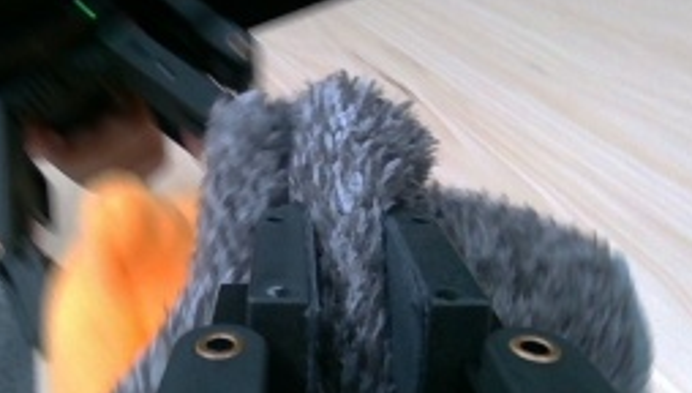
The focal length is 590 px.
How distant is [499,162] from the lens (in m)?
0.338

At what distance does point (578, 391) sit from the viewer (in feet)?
0.210

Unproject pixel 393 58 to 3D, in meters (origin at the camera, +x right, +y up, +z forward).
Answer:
(0.035, 0.104, 0.455)

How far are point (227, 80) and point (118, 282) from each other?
0.069 m

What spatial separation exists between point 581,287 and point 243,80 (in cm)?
10.8

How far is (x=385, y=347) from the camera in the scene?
8.7 cm

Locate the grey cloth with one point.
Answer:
(347,154)

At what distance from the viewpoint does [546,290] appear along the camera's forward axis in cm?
10.6

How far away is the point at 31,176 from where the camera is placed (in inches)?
6.34

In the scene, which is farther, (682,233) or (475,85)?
(475,85)

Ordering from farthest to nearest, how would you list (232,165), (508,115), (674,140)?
(508,115)
(674,140)
(232,165)

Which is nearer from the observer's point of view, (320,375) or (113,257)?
(320,375)

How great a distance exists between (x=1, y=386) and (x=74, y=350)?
1214 mm

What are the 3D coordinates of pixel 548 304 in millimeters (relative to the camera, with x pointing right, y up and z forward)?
(34, -18, 105)

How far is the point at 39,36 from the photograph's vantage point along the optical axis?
16.1 cm

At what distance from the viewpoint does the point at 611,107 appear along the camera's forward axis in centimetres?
36.3

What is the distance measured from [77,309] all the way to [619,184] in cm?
26.9

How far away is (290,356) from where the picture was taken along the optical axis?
74 mm
